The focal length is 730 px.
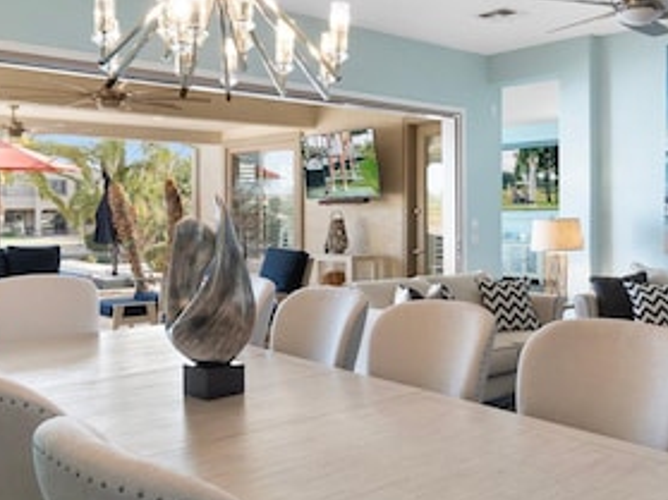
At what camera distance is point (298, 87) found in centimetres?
539

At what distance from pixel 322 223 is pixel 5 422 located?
738cm

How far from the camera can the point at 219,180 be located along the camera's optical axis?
33.6 ft

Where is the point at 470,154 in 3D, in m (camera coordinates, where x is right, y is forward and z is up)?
(1.20, 6.30, 0.84)

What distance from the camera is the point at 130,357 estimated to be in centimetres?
264

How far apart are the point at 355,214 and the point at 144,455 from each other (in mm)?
6666

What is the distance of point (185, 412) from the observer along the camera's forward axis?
194cm

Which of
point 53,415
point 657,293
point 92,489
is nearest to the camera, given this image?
point 92,489

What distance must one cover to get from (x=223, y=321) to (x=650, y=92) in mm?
4718

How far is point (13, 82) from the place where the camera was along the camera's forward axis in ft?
21.6

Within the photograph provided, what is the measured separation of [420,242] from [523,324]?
2906 mm

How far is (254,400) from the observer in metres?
2.04

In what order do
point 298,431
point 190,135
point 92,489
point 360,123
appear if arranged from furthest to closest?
point 190,135 > point 360,123 > point 298,431 > point 92,489

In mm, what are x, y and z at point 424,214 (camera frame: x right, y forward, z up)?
(971, 7671, 387)

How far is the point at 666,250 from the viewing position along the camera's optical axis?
5457 millimetres

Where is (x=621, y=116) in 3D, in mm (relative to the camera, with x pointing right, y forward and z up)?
(2317, 5748, 1082)

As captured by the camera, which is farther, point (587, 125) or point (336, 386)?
point (587, 125)

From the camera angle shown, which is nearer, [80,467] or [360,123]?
[80,467]

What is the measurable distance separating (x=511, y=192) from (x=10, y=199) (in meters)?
6.44

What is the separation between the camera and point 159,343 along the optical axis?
2.91m

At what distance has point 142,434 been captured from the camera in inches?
69.0

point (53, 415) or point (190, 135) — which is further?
point (190, 135)

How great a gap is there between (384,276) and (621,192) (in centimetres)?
282
